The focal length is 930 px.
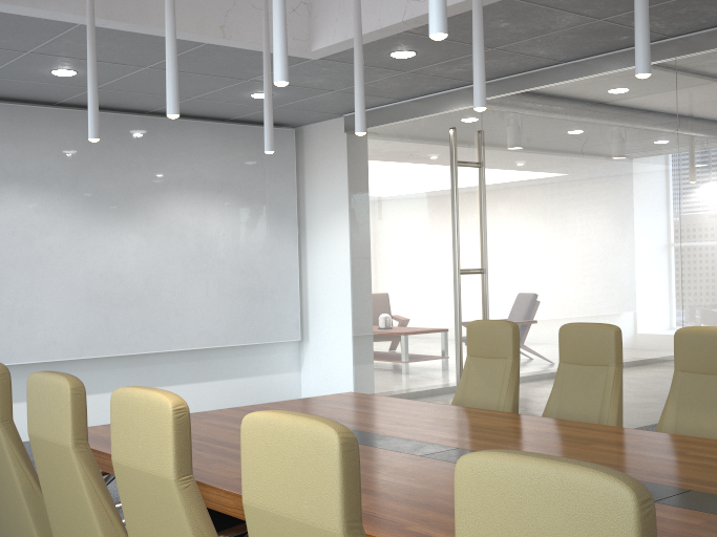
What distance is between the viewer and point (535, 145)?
8.34m

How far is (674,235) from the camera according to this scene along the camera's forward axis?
7.33 metres

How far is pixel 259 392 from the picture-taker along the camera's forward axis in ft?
35.2

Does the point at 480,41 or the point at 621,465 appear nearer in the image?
the point at 621,465

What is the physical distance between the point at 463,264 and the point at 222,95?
2853mm

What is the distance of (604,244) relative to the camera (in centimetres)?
782

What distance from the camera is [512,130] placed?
854cm

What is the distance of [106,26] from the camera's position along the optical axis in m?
6.33

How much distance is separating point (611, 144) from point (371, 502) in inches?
200

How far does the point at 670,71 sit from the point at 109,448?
16.9 feet

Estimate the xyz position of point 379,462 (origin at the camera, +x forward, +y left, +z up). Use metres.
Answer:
(4.25, -0.10, -0.88)

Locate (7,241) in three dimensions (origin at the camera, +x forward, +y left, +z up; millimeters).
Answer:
(8662, 3302, 252)

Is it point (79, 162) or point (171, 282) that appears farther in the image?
point (171, 282)

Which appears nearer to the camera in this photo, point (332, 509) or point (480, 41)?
point (332, 509)

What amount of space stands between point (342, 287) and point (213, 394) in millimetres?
1875

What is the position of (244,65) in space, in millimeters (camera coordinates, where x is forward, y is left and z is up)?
(7714, 951, 1687)

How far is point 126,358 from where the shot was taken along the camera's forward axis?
9648 mm

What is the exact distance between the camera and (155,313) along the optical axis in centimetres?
965

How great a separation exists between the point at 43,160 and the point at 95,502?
6140 mm

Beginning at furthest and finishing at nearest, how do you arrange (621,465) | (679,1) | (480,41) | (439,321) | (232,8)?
(439,321) → (232,8) → (679,1) → (480,41) → (621,465)

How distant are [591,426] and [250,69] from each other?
4.37 meters

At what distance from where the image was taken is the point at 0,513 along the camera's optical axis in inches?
172

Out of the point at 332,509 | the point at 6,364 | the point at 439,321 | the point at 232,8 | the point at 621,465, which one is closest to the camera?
the point at 332,509
